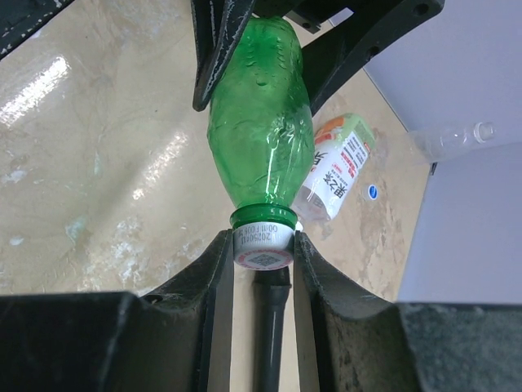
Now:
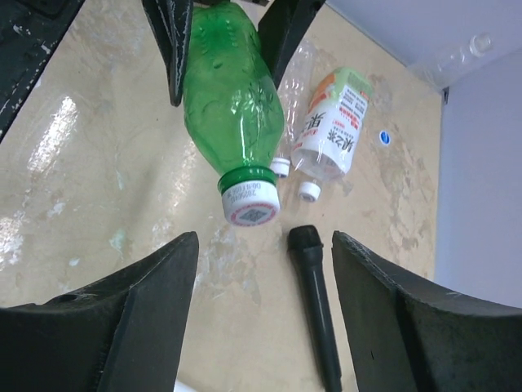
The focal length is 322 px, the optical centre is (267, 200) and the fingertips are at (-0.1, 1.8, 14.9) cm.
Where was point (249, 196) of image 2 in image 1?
[263, 239]
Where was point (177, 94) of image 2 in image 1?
[204, 99]
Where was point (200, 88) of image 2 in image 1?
[235, 102]
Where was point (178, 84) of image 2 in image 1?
[208, 88]
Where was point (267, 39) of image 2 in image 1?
[310, 68]
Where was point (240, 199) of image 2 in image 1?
[251, 241]
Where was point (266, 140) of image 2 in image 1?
[293, 178]
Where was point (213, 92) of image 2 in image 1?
[250, 111]
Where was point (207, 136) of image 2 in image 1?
[230, 156]
